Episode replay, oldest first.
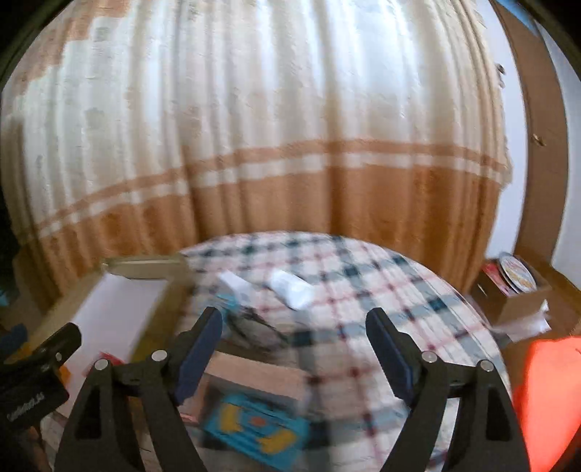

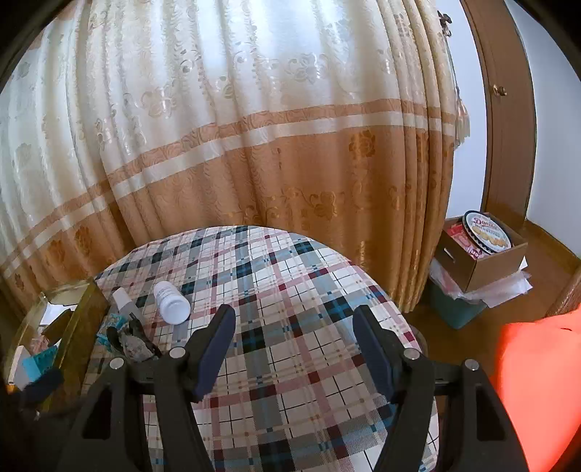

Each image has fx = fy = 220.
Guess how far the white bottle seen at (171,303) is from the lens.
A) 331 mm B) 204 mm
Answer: B)
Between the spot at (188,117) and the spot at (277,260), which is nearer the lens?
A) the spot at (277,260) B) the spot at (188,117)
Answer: A)
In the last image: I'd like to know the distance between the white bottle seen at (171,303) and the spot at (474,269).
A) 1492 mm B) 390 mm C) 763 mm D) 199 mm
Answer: C)
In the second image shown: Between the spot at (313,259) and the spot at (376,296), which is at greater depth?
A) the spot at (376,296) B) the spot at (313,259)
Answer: B)
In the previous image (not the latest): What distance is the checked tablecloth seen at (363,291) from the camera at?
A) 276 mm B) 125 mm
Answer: A)
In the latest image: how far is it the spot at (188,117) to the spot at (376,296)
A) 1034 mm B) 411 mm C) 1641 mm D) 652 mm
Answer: B)
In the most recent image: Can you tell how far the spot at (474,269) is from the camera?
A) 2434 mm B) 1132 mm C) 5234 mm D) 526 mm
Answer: D)
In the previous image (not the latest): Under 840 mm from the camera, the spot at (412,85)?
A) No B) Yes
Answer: B)
